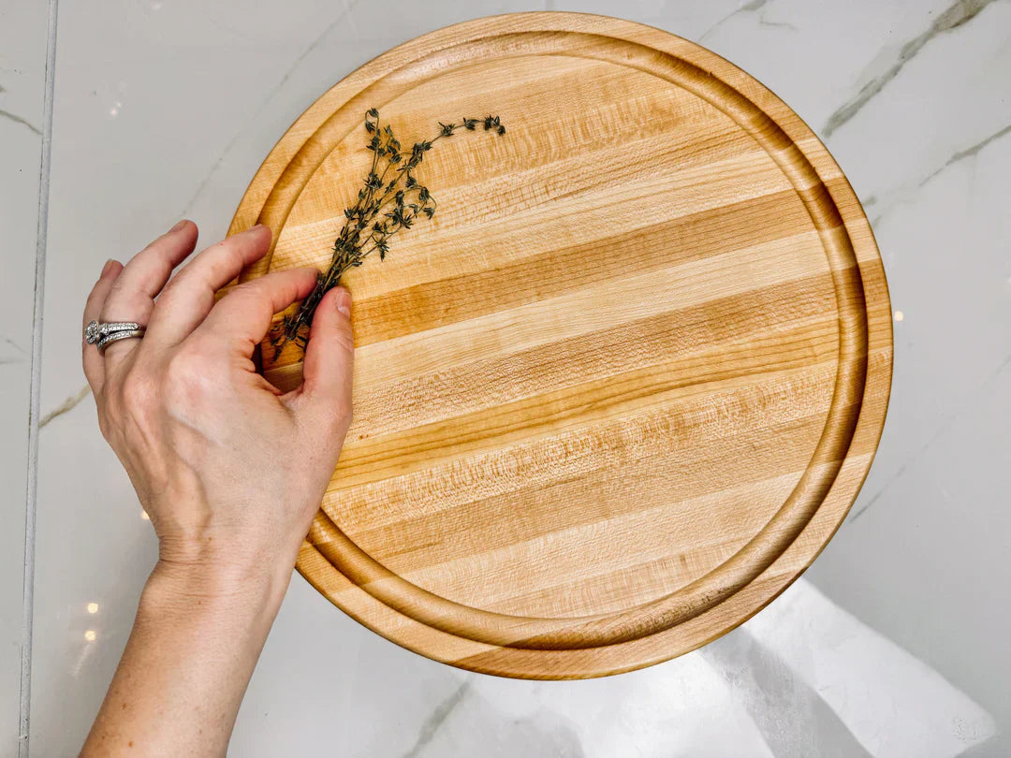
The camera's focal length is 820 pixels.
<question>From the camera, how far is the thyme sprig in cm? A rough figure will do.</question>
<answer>35</answer>
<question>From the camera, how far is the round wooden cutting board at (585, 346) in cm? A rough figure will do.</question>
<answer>35</answer>
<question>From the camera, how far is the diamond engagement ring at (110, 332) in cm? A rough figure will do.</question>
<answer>33</answer>
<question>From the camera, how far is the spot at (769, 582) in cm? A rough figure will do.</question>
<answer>33</answer>
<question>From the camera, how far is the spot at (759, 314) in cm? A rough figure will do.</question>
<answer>35</answer>
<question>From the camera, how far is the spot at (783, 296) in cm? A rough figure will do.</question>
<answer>35</answer>
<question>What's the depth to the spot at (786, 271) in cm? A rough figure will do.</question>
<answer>35</answer>
